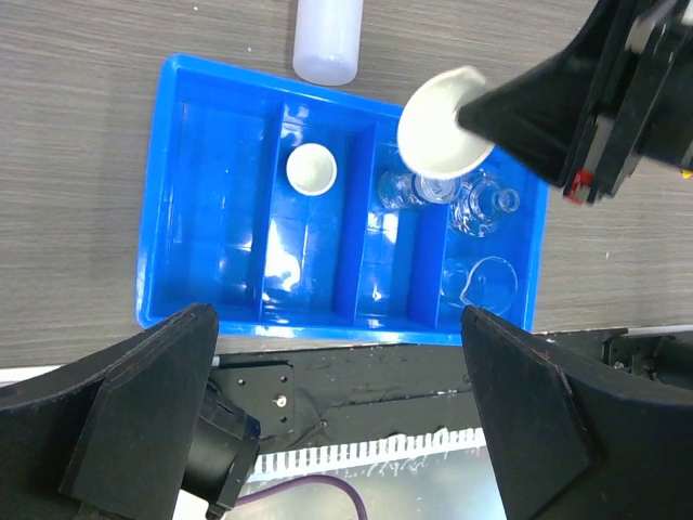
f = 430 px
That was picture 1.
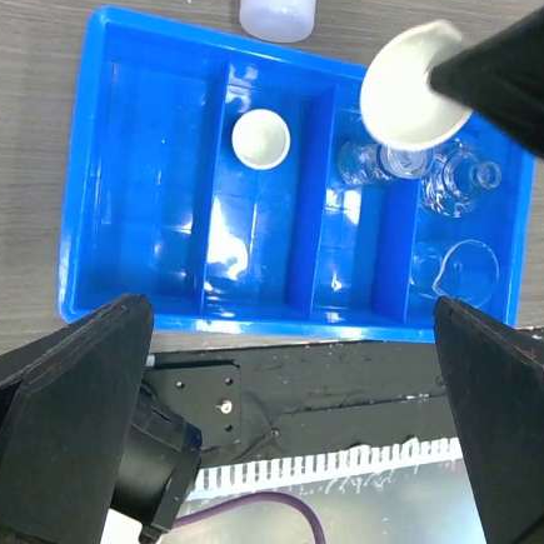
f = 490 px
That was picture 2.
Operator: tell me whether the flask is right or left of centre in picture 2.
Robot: right
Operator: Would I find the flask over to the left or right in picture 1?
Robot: right
